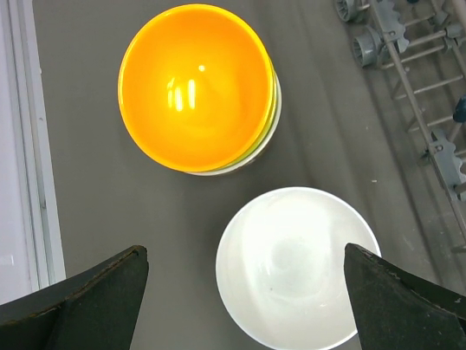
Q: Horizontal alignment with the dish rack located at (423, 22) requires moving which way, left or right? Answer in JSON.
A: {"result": "right"}
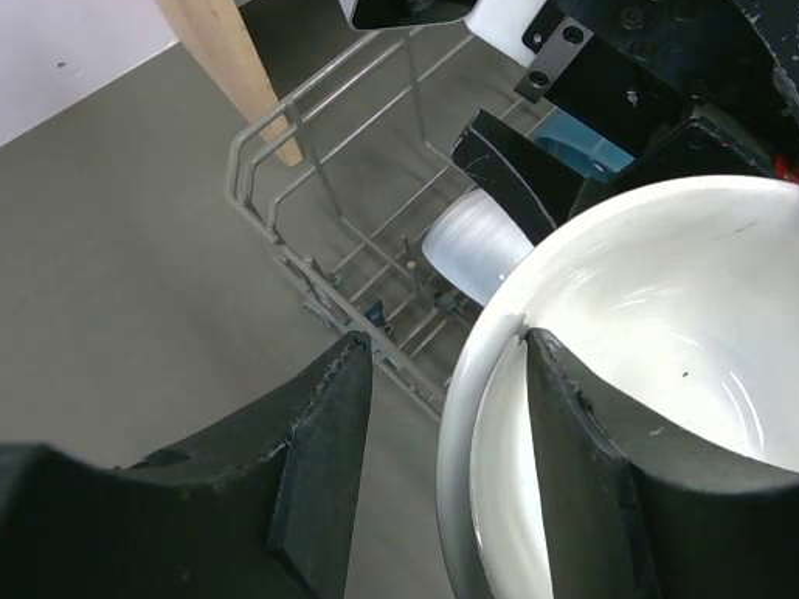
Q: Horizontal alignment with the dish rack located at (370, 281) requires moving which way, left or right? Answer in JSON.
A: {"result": "left"}
